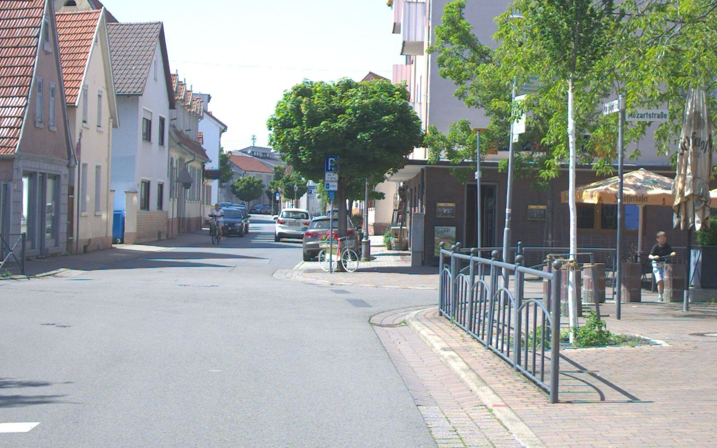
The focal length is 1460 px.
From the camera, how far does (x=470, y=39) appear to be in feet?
114

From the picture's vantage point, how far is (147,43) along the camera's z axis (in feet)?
198

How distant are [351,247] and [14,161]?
29.4 ft

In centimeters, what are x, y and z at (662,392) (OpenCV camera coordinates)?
(236, 130, 1140)

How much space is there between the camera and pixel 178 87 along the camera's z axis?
2532 inches

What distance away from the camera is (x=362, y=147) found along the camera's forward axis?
3727cm

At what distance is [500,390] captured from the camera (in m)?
11.8

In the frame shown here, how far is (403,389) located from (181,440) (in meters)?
3.20

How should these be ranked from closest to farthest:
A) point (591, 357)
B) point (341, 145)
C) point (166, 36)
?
point (591, 357), point (341, 145), point (166, 36)

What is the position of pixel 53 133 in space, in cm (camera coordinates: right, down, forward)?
(-836, -247, 4014)

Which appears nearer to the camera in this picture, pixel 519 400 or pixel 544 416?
pixel 544 416

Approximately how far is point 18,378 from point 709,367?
6.26 metres

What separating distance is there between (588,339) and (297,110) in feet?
79.3

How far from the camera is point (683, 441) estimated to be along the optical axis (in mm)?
9119

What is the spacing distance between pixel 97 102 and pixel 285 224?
22.6 m

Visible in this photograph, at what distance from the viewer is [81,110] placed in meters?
44.5

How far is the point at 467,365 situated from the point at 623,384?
205cm

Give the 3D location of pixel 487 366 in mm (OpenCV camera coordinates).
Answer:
(1181, 1305, 13468)

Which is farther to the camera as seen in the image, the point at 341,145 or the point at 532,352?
the point at 341,145

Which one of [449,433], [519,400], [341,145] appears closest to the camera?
[449,433]

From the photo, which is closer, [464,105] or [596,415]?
[596,415]

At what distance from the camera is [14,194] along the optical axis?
36.2 metres

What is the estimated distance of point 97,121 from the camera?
4675cm
